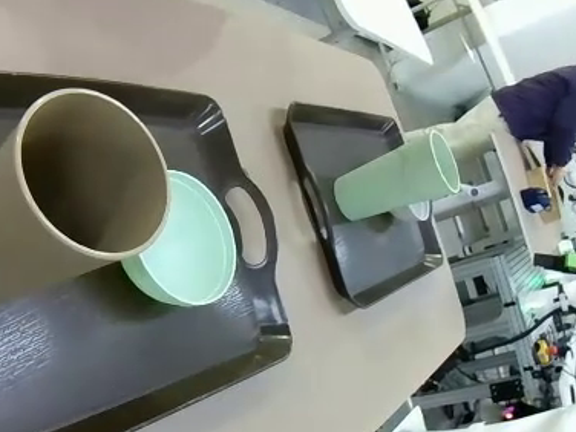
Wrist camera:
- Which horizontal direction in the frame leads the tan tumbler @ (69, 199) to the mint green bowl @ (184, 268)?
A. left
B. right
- B
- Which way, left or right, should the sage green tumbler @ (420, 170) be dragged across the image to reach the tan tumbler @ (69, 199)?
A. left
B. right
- A
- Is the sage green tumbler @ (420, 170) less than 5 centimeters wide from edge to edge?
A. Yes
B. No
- B
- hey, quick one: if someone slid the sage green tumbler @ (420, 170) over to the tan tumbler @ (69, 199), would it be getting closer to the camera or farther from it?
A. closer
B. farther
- A
